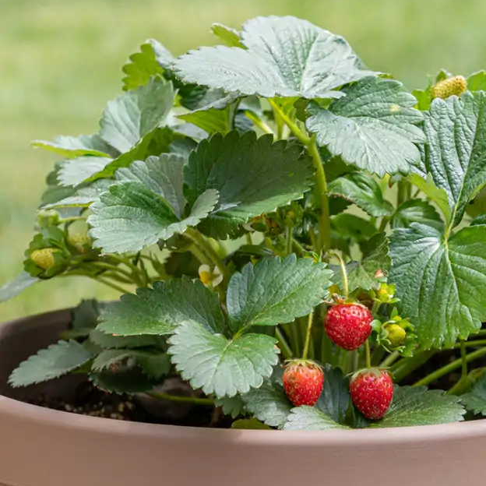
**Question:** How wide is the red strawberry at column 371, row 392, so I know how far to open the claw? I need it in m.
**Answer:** The red strawberry at column 371, row 392: about 0.026 metres.

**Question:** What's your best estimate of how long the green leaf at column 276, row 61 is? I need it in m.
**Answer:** around 0.104 metres

